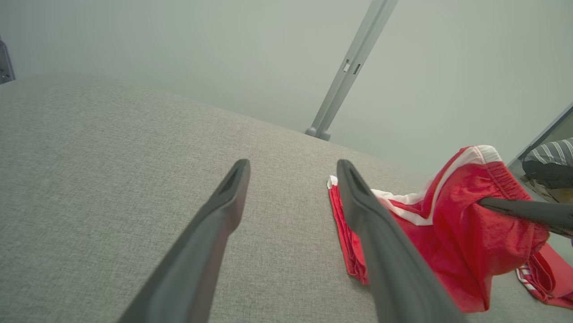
Question: What is the distance between the camera and point <483, 172>? Use cm.
Answer: About 23.5 centimeters

Question: How long would a straight line from point <395, 21> to point <385, 101> be? Use cm.
Answer: About 24.7 centimeters

Question: between point <185, 89> and point <224, 194> which is further from camera
Answer: Point <185, 89>

Question: Could you estimate how far point <282, 50> is from the camera? Use cm.
Answer: About 62.7 centimeters

Question: the depth at point <385, 101>? Use cm.
Answer: About 76.4 centimeters

